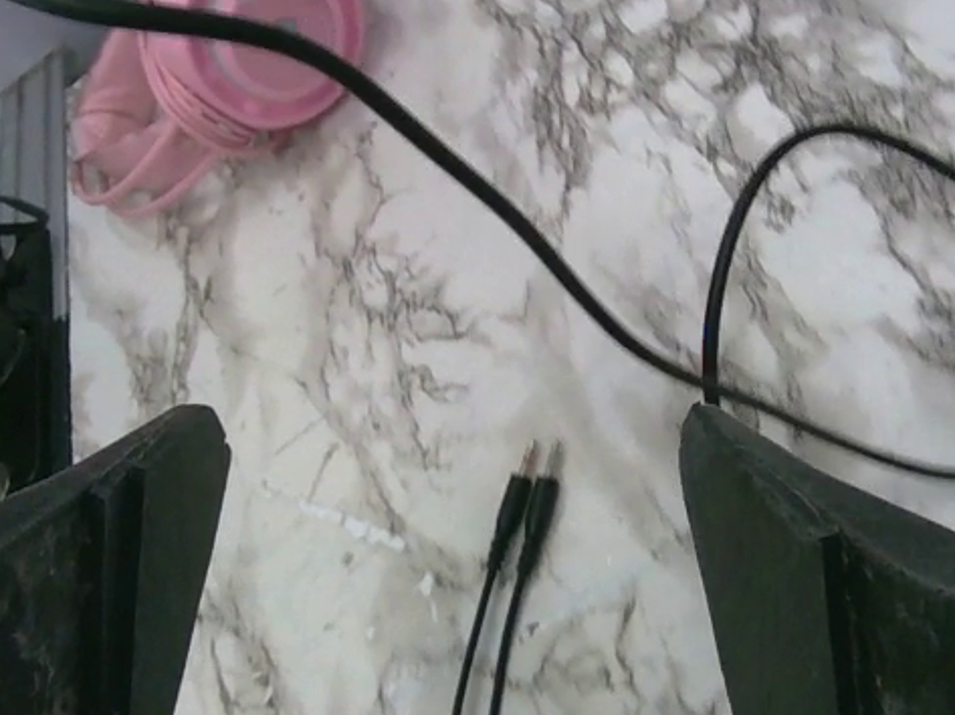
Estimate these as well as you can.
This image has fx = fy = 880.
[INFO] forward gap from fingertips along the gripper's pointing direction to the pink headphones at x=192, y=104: 27.4 cm
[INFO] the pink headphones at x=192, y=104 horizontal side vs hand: left
